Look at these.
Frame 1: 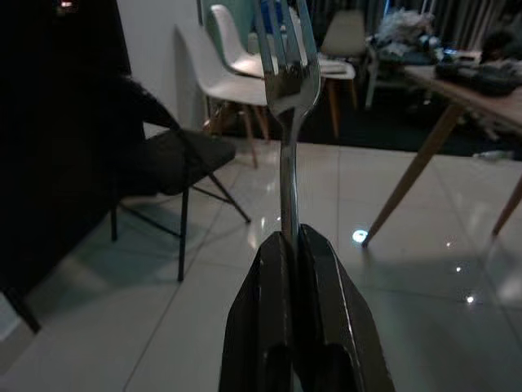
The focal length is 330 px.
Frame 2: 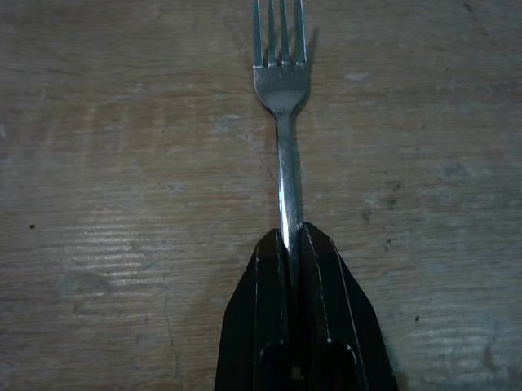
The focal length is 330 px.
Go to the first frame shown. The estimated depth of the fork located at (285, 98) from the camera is 11.8 centimetres.
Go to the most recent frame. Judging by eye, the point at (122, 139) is 12.5 centimetres from the camera.
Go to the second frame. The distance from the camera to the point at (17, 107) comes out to 12.9 centimetres.
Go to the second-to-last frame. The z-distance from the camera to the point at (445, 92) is 80.5 centimetres.
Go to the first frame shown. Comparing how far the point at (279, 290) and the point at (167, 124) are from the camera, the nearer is the point at (279, 290).
